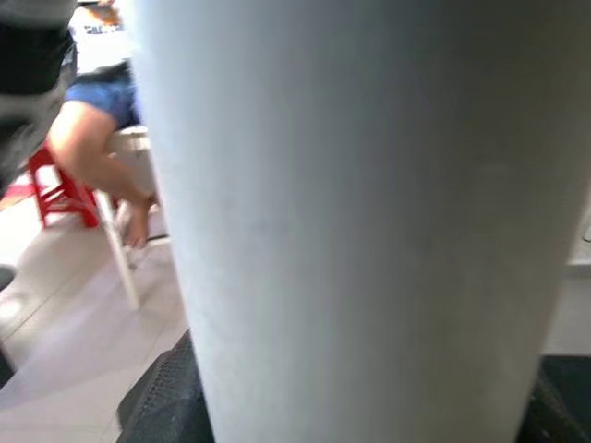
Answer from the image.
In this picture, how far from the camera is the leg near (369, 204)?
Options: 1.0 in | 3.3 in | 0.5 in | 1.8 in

1.8 in

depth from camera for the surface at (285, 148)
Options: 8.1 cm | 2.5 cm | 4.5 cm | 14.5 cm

4.5 cm

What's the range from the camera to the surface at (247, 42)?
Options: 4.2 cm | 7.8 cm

4.2 cm

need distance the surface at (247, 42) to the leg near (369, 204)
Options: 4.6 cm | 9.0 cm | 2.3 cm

2.3 cm

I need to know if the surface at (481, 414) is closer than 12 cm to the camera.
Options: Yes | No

Yes

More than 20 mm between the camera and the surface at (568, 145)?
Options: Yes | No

Yes

